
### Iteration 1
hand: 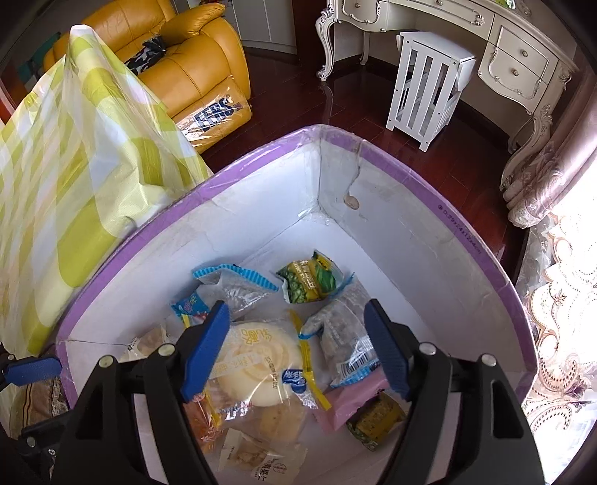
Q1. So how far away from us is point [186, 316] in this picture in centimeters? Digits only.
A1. 18.8

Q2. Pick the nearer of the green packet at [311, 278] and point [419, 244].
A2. point [419, 244]

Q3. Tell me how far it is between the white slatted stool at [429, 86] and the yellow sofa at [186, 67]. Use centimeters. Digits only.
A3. 90.3


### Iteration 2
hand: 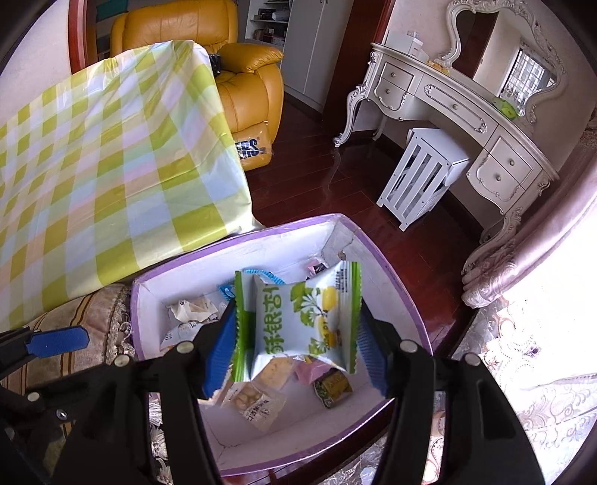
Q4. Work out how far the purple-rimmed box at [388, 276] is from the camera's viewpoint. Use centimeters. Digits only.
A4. 29.2

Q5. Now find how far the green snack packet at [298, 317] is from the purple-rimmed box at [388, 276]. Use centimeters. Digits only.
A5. 22.8

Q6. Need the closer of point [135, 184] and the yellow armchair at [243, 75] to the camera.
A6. point [135, 184]

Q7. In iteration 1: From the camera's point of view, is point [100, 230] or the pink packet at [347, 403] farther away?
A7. pink packet at [347, 403]

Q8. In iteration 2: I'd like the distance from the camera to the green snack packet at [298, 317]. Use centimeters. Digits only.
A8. 9.9

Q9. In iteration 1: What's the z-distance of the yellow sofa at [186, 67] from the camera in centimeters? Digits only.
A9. 58.9

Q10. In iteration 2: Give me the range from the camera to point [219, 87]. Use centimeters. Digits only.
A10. 81.5

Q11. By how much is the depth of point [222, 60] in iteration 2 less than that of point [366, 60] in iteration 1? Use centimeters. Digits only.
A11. 26.3

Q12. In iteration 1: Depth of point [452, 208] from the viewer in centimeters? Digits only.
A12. 11.3

